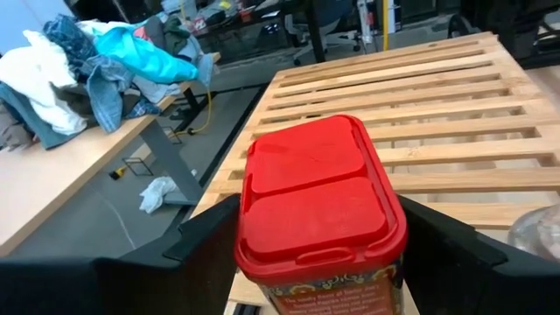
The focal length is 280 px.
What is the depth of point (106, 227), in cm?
196.3
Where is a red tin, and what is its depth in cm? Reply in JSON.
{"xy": [319, 189], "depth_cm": 9.0}
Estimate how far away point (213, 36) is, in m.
2.13
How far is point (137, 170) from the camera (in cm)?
248.2
